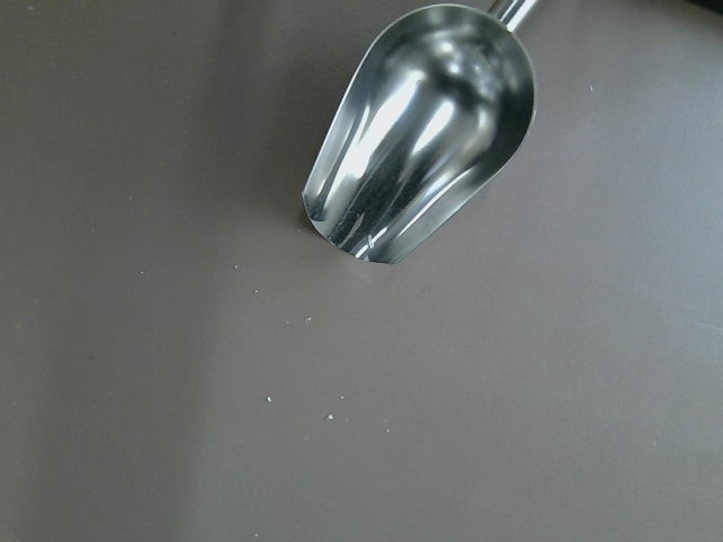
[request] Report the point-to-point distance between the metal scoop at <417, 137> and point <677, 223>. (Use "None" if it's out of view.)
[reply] 18.9 centimeters
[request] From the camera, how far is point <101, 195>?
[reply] 30.0 centimeters
